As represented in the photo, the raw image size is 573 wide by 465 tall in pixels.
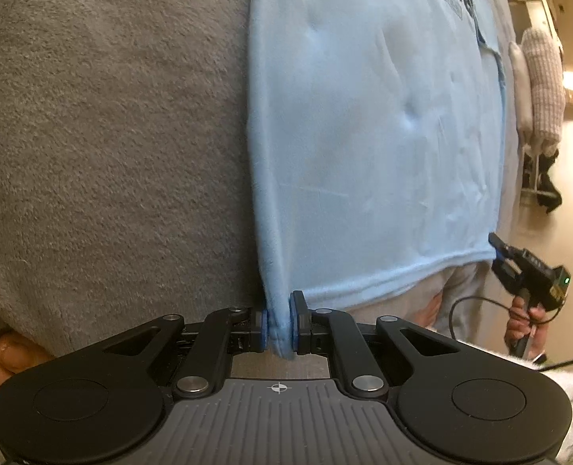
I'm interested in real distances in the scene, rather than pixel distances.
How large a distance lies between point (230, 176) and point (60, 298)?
0.092 metres

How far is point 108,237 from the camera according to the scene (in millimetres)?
103

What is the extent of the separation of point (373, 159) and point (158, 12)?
158 millimetres

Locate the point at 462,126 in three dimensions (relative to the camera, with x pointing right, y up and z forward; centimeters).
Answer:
(19.5, 11.6, 27.2)

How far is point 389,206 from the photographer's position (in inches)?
8.49

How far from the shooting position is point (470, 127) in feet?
0.948

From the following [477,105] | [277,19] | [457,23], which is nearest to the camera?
[277,19]

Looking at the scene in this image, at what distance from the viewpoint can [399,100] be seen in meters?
0.195

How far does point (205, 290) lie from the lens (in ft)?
0.446

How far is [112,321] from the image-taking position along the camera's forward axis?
110 mm

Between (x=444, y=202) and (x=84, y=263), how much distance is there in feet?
0.992

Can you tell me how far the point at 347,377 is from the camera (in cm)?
6.2

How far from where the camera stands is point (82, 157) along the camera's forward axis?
0.088 m

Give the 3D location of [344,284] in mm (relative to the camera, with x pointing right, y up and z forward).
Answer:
(40, -35, 199)

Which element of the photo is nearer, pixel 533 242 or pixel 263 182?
pixel 263 182

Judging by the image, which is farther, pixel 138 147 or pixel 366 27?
pixel 366 27

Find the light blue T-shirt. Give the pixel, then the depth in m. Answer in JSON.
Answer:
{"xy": [378, 145], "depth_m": 0.193}

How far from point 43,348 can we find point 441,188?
32.8cm
